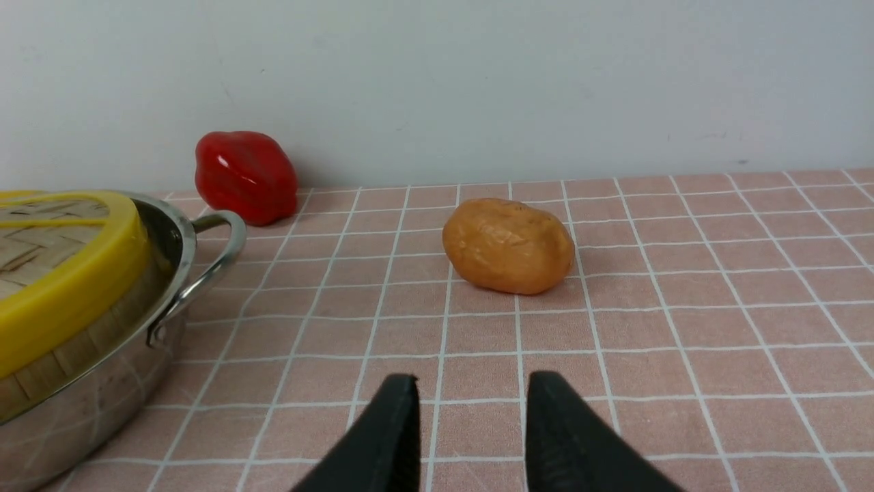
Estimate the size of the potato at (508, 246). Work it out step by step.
Actual size ≈ 9.0 cm
Opposite edges: (442, 231), (573, 262)
Size in the image = sqrt((573 - 442)^2 + (262 - 231)^2) = 135 px
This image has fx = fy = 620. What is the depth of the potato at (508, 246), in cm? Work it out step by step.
Depth = focal length * actual size / size in the image = 620 * 9.0 / 135 = 41.3 cm
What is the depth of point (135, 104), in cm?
57.0
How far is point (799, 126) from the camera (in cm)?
53.3
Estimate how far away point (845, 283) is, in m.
0.399
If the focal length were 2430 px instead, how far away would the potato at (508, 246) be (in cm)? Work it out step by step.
Depth = focal length * actual size / size in the image = 2430 * 9.0 / 135 = 162.0 cm
